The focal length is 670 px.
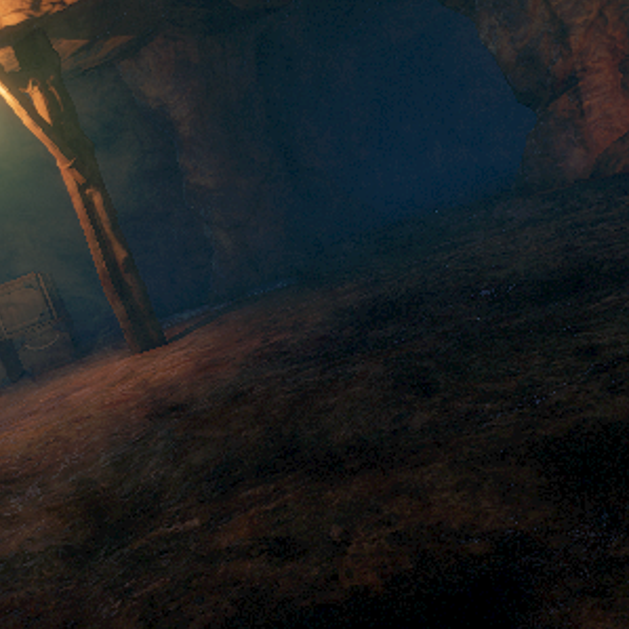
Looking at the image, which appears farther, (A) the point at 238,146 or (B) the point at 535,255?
(A) the point at 238,146

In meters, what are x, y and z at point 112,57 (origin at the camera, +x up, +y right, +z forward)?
(4.54, -3.60, 11.48)

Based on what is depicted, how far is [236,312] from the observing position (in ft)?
33.2

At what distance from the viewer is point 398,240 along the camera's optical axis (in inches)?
461

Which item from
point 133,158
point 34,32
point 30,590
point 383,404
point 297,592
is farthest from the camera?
point 133,158

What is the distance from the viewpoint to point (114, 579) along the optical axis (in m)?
2.81

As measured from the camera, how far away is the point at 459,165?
19591 mm

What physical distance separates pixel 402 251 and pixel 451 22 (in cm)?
967

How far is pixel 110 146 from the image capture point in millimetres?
13912

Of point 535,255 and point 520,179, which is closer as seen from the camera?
point 535,255

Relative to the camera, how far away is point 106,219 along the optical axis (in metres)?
9.11

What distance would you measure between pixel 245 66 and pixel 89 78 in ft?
10.3

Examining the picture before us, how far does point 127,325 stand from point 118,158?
6.33 meters

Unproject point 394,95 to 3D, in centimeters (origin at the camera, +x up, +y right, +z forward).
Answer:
(610, 210, 1919)

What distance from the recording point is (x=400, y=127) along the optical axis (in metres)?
19.9

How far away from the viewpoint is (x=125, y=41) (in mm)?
10943

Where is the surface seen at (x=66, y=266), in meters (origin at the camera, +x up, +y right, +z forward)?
(1.13, -5.80, 14.96)

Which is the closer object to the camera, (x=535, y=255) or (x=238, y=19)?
(x=535, y=255)

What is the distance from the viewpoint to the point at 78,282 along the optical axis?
1527cm

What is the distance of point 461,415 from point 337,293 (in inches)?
197

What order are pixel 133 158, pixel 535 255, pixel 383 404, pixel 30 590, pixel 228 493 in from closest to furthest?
pixel 30 590, pixel 228 493, pixel 383 404, pixel 535 255, pixel 133 158

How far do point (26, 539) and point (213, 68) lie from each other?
1073 cm

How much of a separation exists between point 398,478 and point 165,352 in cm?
611
